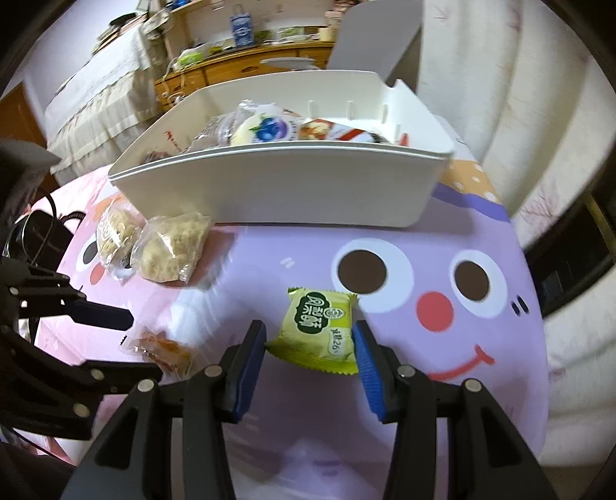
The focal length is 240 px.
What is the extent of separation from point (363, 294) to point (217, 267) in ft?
0.406

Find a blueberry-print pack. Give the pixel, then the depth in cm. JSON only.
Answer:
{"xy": [266, 129], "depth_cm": 17.3}

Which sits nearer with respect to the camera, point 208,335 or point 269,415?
point 269,415

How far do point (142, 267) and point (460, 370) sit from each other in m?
0.276

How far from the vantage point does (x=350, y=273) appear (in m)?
0.182

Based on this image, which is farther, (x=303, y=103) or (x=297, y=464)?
(x=303, y=103)

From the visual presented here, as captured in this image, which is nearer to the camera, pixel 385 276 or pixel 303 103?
pixel 385 276

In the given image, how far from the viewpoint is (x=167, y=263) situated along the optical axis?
171 millimetres

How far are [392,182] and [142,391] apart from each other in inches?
7.09

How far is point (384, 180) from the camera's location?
0.489ft

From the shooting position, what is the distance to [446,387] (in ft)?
0.232

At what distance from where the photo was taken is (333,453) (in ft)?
0.374

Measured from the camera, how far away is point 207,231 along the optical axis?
19.3cm

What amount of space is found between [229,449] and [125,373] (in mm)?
85

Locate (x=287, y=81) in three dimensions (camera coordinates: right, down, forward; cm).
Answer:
(-3.2, -27.2, 27.1)

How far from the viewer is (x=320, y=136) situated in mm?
191

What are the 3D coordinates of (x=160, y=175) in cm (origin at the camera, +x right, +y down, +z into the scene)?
(-12.1, -7.3, 15.4)

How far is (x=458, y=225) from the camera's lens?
0.200 meters
